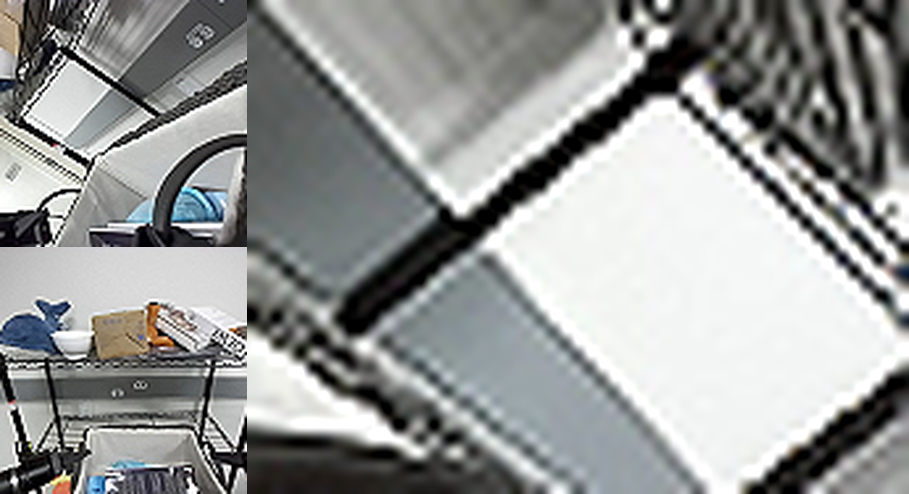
> Estimate depth: the surface at column 313, row 283. Report lengths in cm. A rough figure will do.
85 cm.
> Seen from the camera, which is farther off, the surface at column 807, row 90 or the surface at column 518, row 307?
The surface at column 518, row 307.
> Estimate how far from the lens the surface at column 505, row 90 is. Report lengths in cm. A rough figure will do.
89 cm.
> Taking depth into account, what's the distance between the surface at column 313, row 222 and the surface at column 518, row 307? Report lengths in cm. A rough figure will do.
26 cm.
> Where along the depth axis is the surface at column 566, row 66, counting from the camera? Report lengths in cm. A rough figure will do.
91 cm.
